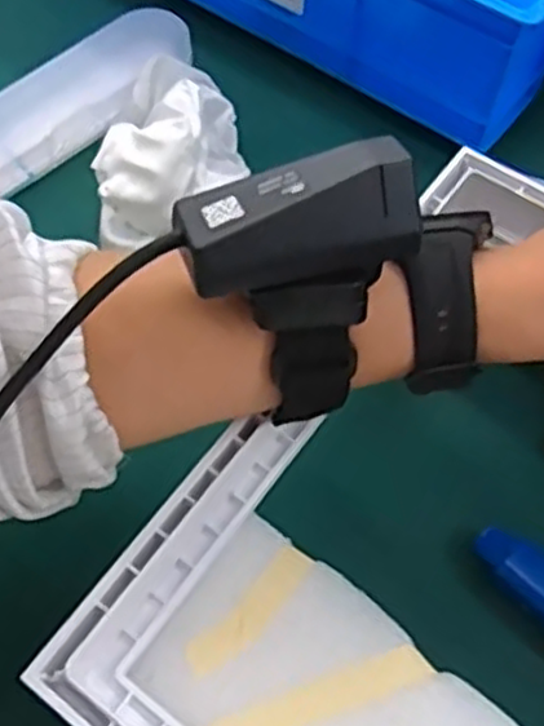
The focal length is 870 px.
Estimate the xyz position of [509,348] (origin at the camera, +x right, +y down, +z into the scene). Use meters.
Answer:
(0.079, -0.005, 0.291)

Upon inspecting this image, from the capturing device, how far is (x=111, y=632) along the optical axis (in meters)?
0.306

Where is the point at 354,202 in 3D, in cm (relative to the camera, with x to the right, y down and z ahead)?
(2.4, -4.6, 24.8)

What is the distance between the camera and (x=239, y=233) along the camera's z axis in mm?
243

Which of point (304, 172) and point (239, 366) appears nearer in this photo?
point (304, 172)

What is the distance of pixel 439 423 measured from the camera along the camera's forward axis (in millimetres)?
376

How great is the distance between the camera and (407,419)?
1.222 ft

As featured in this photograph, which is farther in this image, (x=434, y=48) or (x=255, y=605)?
(x=434, y=48)

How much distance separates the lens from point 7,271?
0.259 metres

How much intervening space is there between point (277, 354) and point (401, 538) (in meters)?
0.116

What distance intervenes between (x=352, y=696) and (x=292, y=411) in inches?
3.86

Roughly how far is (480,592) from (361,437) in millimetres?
77

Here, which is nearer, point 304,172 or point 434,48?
point 304,172

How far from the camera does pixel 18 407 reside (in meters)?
0.259

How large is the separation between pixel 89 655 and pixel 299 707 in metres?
0.073

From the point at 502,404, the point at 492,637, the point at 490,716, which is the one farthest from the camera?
the point at 502,404

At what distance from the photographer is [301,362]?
280mm

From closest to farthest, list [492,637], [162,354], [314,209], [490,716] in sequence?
[314,209] → [162,354] → [490,716] → [492,637]

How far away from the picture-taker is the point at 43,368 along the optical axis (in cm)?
25.2

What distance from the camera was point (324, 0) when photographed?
0.439 meters

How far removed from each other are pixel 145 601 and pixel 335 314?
0.126 m

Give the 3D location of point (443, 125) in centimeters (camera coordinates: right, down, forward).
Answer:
(8.8, -12.2, 44.0)
